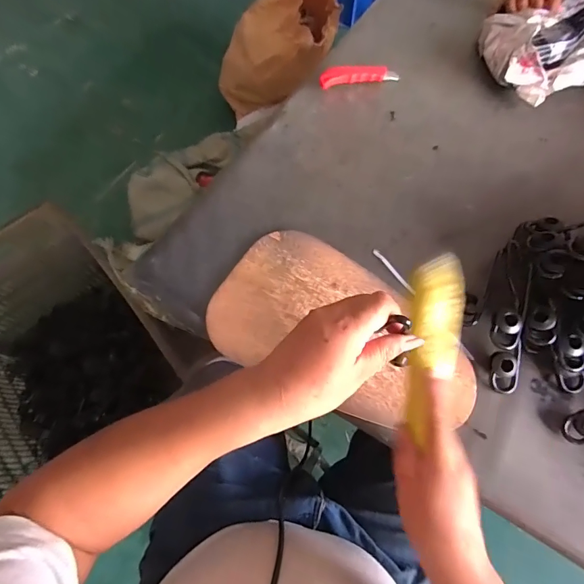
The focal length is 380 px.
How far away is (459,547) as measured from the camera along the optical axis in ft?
1.007

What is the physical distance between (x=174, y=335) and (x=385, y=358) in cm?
58.2

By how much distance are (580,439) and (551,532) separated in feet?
0.370

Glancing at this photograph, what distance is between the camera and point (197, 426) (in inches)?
11.41

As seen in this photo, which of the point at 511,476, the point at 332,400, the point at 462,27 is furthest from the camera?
the point at 462,27

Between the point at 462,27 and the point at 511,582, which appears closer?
the point at 462,27

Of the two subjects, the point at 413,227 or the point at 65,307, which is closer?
the point at 413,227

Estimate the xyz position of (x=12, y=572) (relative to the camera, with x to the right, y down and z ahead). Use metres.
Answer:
(-0.181, 0.181, 0.243)

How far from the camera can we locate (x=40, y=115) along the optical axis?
1854 mm

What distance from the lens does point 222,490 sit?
0.503 m

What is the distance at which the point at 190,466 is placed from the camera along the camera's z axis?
12.23 inches

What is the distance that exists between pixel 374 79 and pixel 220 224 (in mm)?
413

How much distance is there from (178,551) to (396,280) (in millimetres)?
454

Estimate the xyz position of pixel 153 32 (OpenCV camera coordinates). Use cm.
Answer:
(-67.1, -125.2, 181.3)

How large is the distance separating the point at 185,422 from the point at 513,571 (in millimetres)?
1190

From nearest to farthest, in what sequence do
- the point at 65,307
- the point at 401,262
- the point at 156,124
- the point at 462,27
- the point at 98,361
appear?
the point at 401,262
the point at 462,27
the point at 98,361
the point at 65,307
the point at 156,124

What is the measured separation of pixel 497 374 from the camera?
476 millimetres

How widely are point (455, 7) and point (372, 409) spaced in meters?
0.847

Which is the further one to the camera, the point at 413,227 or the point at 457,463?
the point at 413,227

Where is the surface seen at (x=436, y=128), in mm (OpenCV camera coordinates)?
(251, -283, 651)

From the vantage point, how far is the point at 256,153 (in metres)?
0.613

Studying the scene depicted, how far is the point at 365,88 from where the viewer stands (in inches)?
27.48

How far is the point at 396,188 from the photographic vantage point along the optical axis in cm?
60.6
